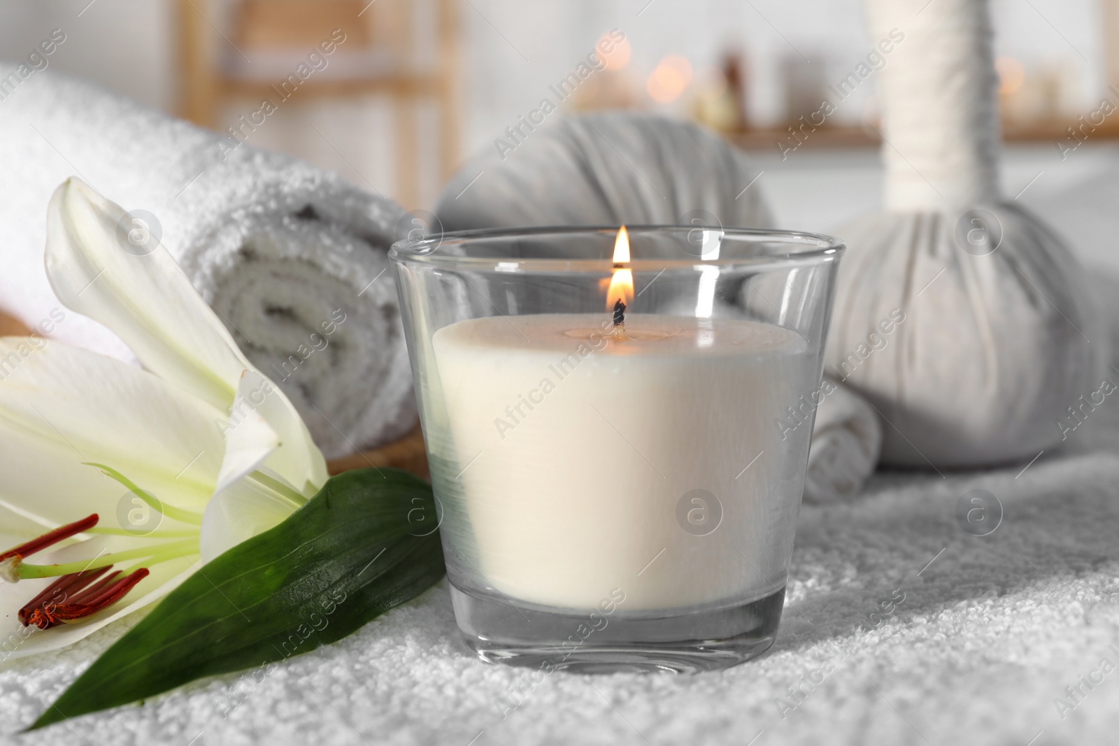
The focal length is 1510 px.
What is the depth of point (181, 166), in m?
0.384
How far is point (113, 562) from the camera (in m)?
0.305
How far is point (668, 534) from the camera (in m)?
0.289
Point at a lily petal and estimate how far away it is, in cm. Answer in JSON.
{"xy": [138, 294], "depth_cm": 30.7}
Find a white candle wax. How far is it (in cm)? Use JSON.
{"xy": [624, 455], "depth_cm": 28.5}
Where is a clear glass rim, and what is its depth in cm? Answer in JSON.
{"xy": [751, 235], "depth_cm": 32.1}
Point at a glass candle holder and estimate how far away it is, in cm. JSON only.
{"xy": [619, 434], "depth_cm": 28.4}
